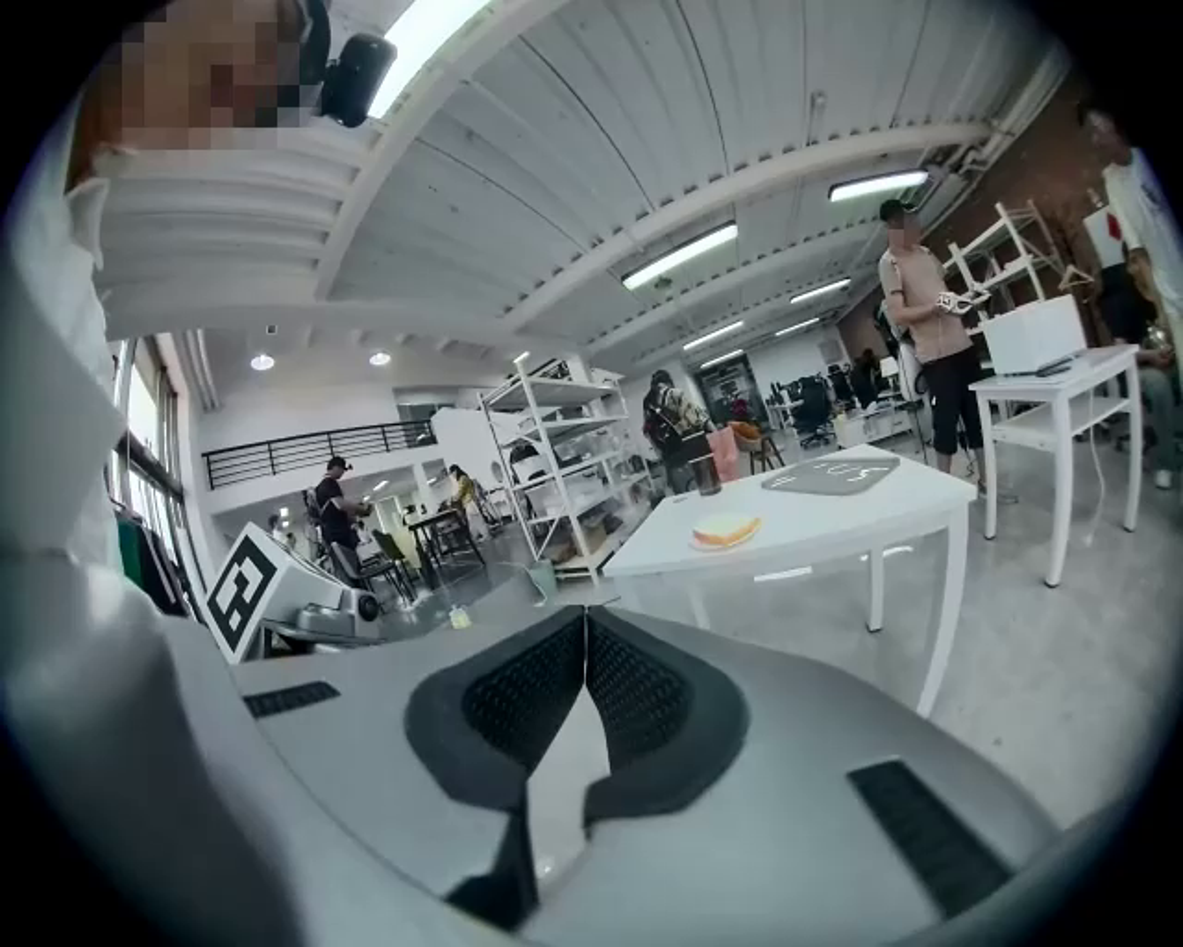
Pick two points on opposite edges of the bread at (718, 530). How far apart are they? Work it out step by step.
Physical span ≈ 14.3 cm
Endpoints: (693, 533), (758, 526)
Span in pixels = √((758 − 693)² + (533 − 526)²) = 65 px
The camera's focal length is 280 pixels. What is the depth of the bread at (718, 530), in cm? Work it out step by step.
Depth = focal length × physical span / span in pixels = 280 × 14.3 / 65 = 61.6 cm
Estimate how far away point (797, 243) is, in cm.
274.1
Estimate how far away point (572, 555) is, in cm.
263.9
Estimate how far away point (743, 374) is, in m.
5.056
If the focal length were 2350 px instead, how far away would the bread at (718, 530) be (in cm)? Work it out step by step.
Depth = focal length × physical span / span in pixels = 2350 × 14.3 / 65 = 517.0 cm
